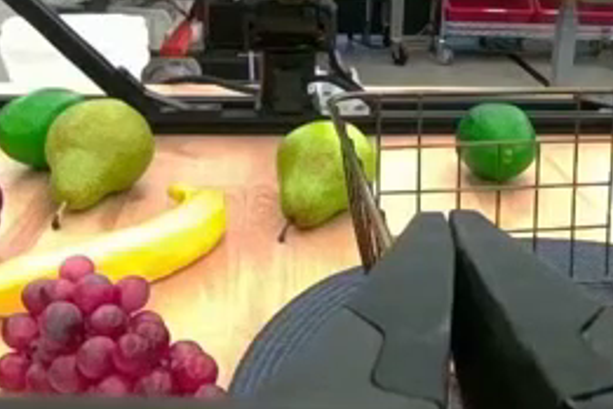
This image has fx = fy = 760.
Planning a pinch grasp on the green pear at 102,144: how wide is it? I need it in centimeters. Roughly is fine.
Roughly 8 centimeters.
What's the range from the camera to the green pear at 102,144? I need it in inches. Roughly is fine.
That's 22 inches.
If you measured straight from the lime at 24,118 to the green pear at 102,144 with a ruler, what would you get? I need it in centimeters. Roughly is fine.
Around 9 centimeters.
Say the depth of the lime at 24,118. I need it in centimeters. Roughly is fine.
Maybe 62 centimeters.
